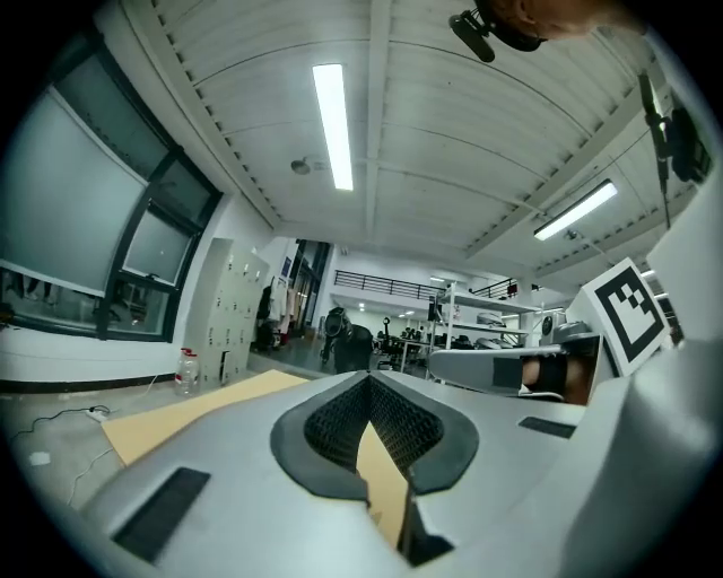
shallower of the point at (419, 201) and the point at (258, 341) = the point at (419, 201)
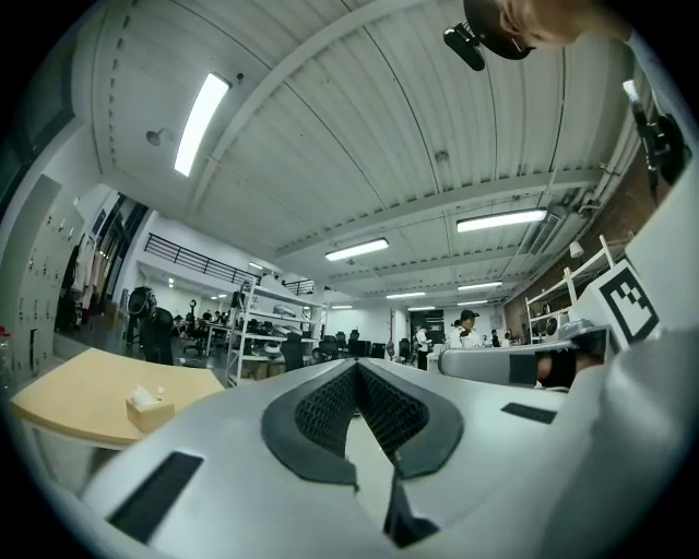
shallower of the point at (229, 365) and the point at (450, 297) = the point at (229, 365)
